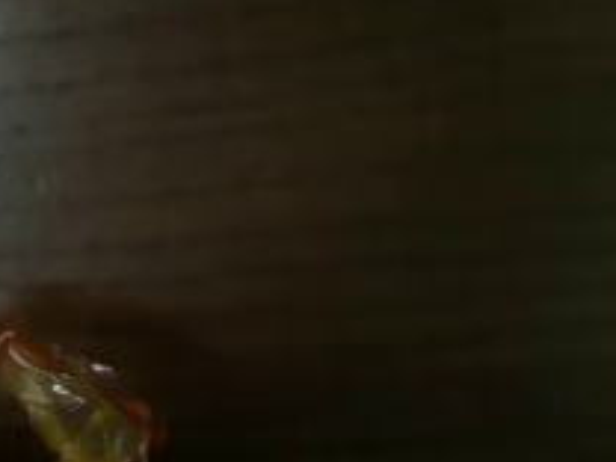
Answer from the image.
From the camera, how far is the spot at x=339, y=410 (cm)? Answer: ~9.9 cm
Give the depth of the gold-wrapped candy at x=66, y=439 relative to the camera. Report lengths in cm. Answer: ~8.5 cm
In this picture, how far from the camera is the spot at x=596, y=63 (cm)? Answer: ~9.7 cm
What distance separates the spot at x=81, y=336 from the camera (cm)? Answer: ~9.2 cm
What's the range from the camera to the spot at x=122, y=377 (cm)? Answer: ~9.2 cm
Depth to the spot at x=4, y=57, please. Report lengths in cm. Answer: ~8.4 cm
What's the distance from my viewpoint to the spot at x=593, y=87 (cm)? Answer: ~9.8 cm
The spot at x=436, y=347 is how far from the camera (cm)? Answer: ~10.0 cm
